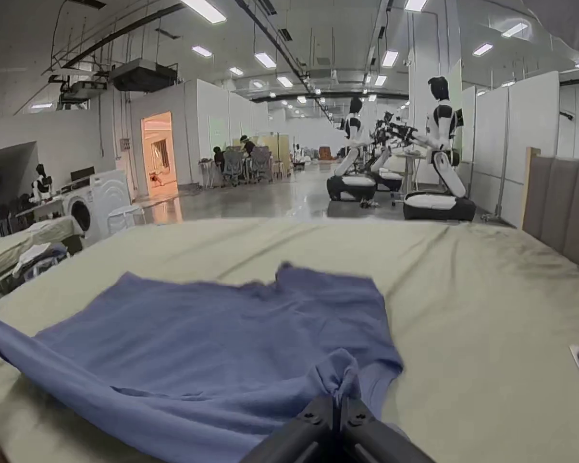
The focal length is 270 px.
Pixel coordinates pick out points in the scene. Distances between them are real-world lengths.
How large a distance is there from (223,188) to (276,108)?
3.23m

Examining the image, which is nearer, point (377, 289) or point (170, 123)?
point (377, 289)

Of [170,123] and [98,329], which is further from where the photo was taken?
[170,123]

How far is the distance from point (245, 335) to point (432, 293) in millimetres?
360

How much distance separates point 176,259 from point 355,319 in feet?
1.92

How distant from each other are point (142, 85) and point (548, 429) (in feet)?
28.12

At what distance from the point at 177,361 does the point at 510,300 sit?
60.6cm

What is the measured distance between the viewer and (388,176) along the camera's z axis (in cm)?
489.3

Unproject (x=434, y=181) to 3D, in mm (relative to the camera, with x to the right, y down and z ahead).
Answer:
(2939, -1154, 5124)

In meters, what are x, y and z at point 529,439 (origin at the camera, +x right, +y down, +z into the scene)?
(0.248, 0.209, 0.146)

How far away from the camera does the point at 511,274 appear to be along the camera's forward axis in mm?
518

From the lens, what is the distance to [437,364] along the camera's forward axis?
292 millimetres

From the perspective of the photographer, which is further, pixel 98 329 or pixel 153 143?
pixel 153 143

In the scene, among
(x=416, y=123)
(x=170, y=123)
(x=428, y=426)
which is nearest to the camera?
(x=428, y=426)

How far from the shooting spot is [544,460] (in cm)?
11.5

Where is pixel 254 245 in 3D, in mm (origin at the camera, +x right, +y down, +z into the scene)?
(-107, 41, 830)

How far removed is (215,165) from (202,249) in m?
6.96

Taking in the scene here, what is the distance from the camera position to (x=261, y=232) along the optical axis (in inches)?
38.37

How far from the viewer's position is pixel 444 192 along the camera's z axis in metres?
2.52

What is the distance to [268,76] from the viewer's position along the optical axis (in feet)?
26.15

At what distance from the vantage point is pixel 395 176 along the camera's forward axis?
16.124ft

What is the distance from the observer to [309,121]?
7.99 metres

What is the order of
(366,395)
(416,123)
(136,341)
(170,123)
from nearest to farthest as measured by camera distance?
(366,395) < (136,341) < (416,123) < (170,123)
